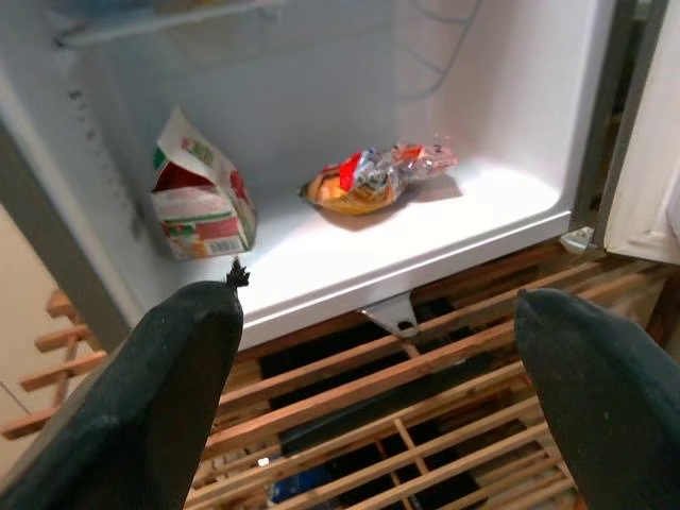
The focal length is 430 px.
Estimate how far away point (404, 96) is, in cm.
49.0
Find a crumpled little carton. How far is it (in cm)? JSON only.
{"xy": [196, 197], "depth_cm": 34.3}
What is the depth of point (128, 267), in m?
0.293
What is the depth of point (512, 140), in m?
0.410
